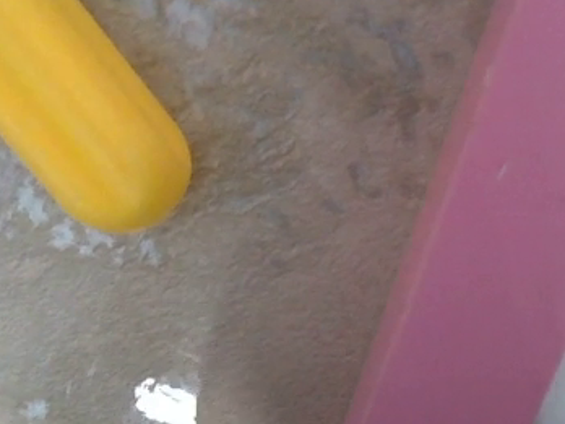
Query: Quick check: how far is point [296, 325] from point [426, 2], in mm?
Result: 50mm.
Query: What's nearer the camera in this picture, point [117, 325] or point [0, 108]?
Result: Point [0, 108].
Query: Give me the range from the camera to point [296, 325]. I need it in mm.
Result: 97mm.
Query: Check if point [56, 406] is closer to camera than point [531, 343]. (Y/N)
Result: N.
